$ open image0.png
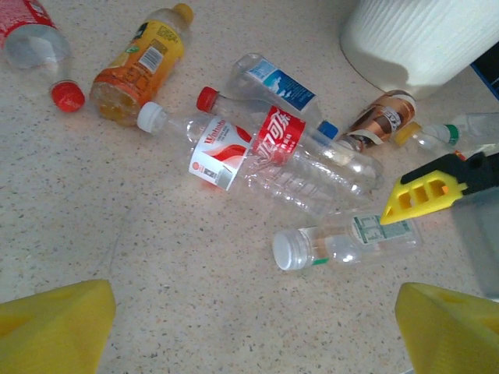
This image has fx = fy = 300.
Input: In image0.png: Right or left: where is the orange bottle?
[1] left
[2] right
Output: [1] left
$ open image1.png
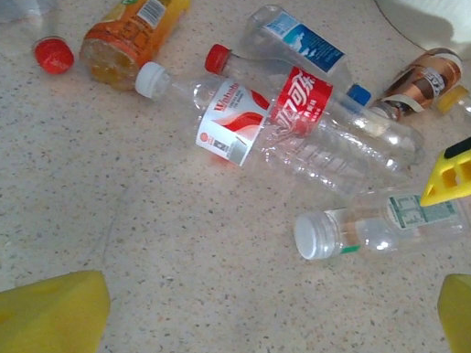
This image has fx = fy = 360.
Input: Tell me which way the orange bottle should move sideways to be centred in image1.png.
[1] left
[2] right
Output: [2] right
